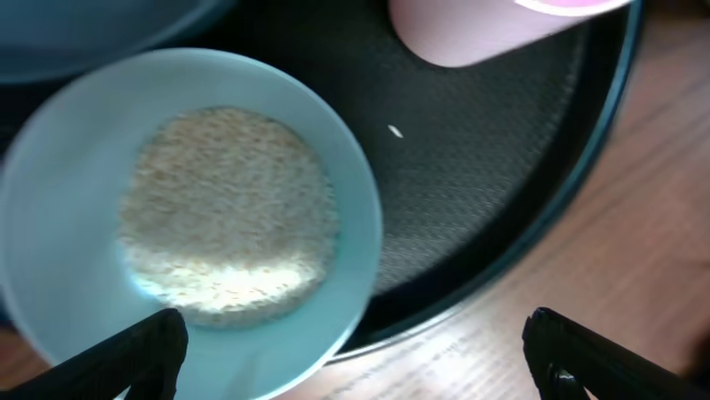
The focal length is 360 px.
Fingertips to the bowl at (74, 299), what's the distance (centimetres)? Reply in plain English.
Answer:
The bowl at (74, 299) lies roughly 10 cm from the fingertips.
